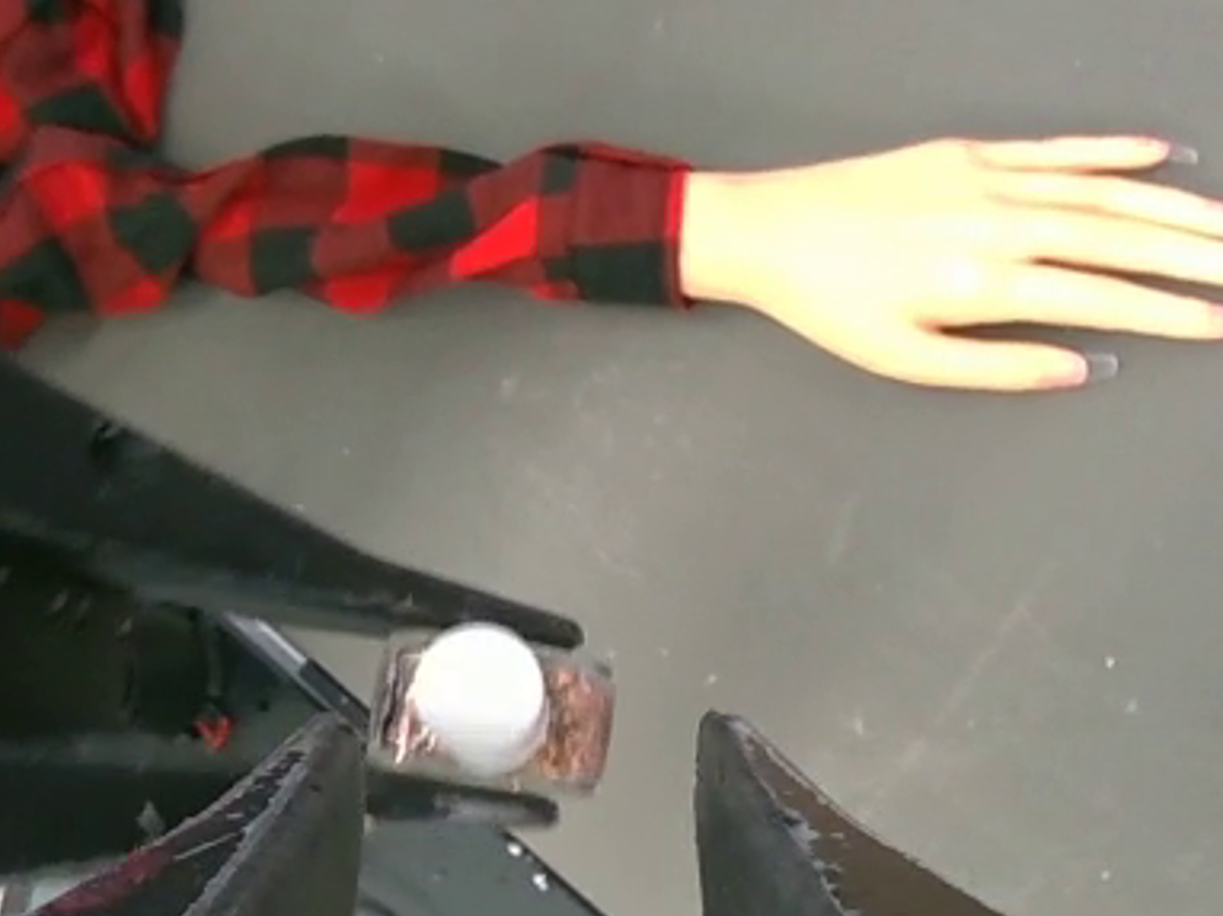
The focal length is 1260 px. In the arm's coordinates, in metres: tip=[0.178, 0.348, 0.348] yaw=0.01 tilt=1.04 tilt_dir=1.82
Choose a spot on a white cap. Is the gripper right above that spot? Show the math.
White cap: at (480, 684)
Where the gripper would land: (888, 721)
Gap right in the image: about -0.016 m
Gap up in the image: about 0.007 m
Image right, in the arm's axes = (cos(yaw), sin(yaw)) = (cos(0.01), sin(0.01)) = (1.000, 0.010)
Image up, in the arm's axes = (-sin(yaw), cos(yaw)) = (-0.010, 1.000)
Move = gap right * image right + gap up * image up = -0.016 * (1.000, 0.010) + 0.007 * (-0.010, 1.000) = (-0.016, 0.007) m
Target = tip + move = (0.178, 0.348) + (-0.016, 0.007) = (0.162, 0.355) m
Distance to move = sqrt((-0.016)^2 + 0.007^2) = 0.017 m
Lined up (within 0.02 m)? 0.017 < 0.02, so yes
